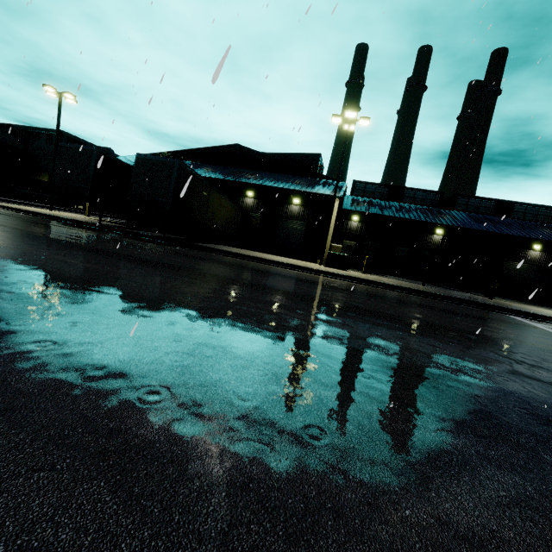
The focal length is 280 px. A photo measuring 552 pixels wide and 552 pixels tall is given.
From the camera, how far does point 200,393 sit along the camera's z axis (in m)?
2.27

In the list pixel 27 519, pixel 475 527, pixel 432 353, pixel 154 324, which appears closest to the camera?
pixel 27 519

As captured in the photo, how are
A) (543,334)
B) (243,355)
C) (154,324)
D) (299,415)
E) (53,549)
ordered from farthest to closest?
(543,334) > (154,324) > (243,355) > (299,415) > (53,549)

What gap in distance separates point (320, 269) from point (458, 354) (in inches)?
404

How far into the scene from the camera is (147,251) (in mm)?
11000

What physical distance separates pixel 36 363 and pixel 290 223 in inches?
1091

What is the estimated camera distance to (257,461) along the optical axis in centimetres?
169

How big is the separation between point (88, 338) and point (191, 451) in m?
1.89

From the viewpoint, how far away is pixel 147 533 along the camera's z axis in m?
1.19

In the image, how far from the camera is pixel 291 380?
109 inches

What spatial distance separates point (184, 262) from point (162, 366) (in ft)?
25.1

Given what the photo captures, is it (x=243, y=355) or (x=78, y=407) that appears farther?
(x=243, y=355)

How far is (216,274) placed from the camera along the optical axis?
8.46 meters

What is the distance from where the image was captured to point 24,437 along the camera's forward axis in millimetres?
1550

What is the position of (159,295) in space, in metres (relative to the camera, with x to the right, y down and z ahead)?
(-2.10, 0.35, 4.96)

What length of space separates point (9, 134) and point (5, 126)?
185 cm

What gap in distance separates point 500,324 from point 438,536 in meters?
10.2

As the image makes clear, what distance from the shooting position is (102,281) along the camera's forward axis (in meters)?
5.18

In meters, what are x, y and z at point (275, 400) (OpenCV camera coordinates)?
(0.00, 1.07, 2.37)

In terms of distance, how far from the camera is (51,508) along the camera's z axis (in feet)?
4.00

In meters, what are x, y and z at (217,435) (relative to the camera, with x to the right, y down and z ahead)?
(-0.39, 1.06, 1.84)

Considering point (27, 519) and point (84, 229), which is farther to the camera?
point (84, 229)

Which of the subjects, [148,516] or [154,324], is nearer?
[148,516]
